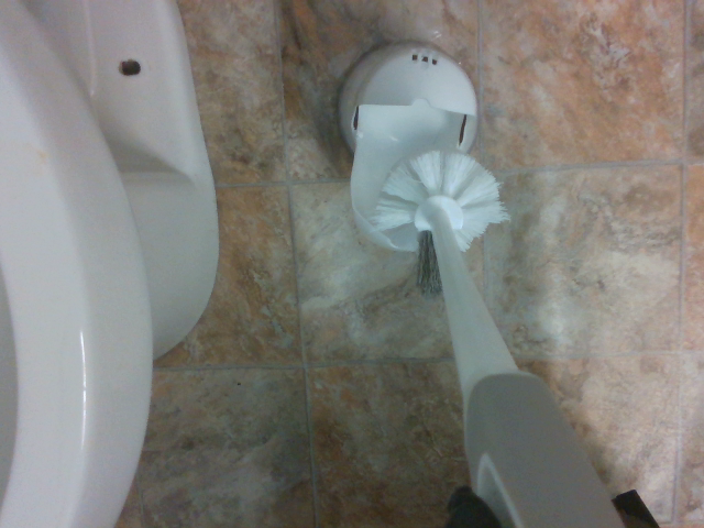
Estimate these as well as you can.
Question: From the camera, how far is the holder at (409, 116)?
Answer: 55.7 cm.

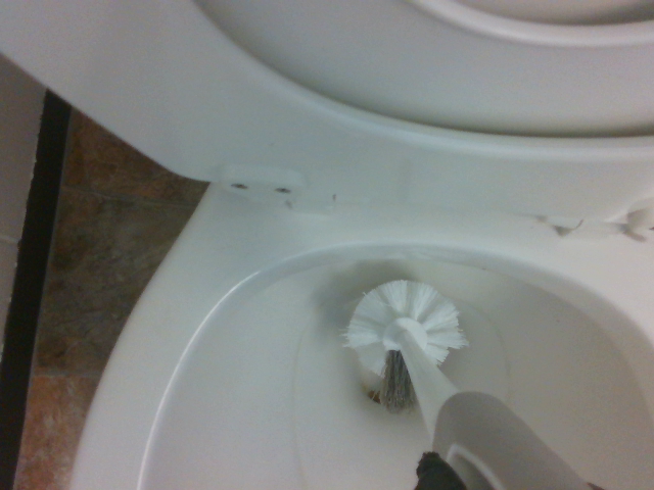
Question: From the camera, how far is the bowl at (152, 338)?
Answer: 33.0 cm.

